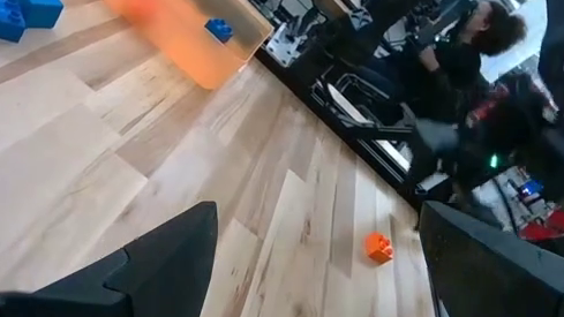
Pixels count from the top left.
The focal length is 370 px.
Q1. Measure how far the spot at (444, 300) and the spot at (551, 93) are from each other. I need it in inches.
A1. 15.1 in

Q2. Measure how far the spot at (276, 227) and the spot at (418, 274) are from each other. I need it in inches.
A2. 11.8 in

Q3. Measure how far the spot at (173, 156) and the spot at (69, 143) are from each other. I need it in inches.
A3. 3.8 in

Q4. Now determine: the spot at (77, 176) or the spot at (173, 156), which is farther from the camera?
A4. the spot at (173, 156)

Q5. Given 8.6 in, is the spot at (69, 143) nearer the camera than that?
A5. no

